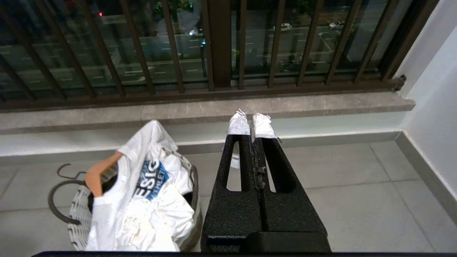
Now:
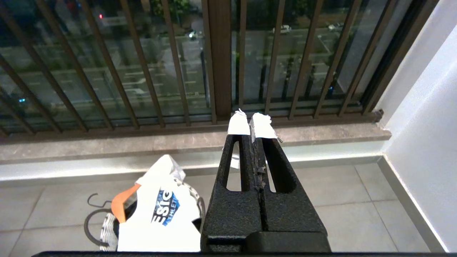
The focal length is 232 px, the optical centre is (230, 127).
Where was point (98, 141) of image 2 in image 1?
[78, 111]
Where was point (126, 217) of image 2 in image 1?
[103, 191]
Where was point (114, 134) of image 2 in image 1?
[96, 102]
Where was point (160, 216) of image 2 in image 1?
[144, 189]
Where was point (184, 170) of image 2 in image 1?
[177, 145]
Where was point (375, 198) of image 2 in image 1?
[395, 178]
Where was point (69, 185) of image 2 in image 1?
[48, 164]
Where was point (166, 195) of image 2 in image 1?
[152, 165]
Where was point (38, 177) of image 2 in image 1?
[12, 155]
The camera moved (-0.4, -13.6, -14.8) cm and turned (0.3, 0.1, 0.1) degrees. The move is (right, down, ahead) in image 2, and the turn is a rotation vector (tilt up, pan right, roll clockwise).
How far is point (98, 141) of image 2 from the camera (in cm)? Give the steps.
Same point in image 1: (78, 111)
Lens distortion: small
Without the rotation = (78, 111) rotated by (-0.3, -0.1, -0.1) degrees = (77, 112)
Parallax in y = 112 - 141 = -29 px
Pixels from centre = 112 - 127 = -15 px
Depth = (focal length * move down - pixels from centre * move ahead) / parallax = (232 * (-13.6) - (-15) * (-14.8)) / (-29) = (-3155.2 - 222) / (-29) = -3377.2 / (-29) = 116.5 cm
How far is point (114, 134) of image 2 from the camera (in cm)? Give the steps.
Same point in image 1: (96, 102)
Lens distortion: small
Without the rotation = (96, 102) rotated by (-0.3, -0.1, -0.1) degrees = (95, 103)
Parallax in y = 103 - 134 = -31 px
Pixels from centre = 103 - 127 = -24 px
Depth = (focal length * move down - pixels from centre * move ahead) / parallax = (232 * (-13.6) - (-24) * (-14.8)) / (-31) = (-3155.2 - 355.2) / (-31) = -3510.4 / (-31) = 113.2 cm
